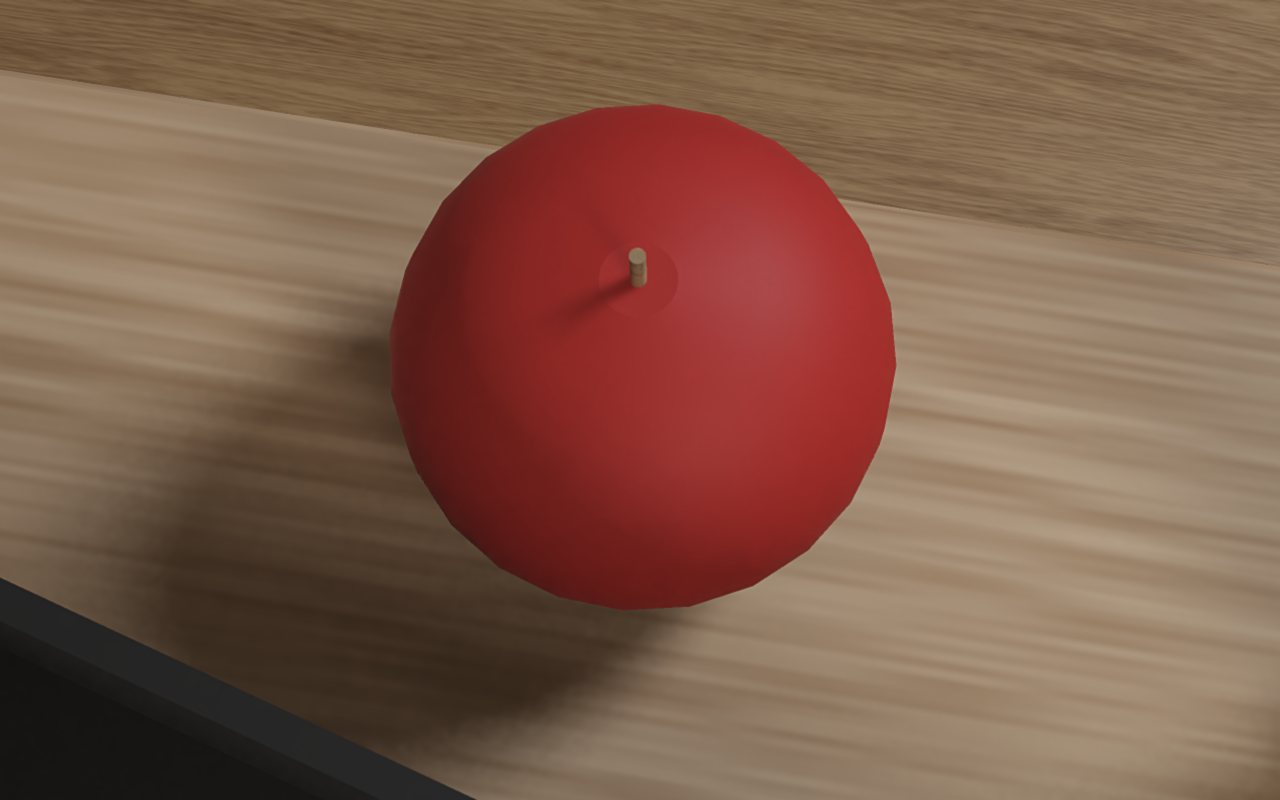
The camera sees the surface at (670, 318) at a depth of thirty-five centimetres.
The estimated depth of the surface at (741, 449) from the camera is thirty-five centimetres.
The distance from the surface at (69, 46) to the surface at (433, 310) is eighty-five centimetres.
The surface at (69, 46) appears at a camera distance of one hundred sixteen centimetres.
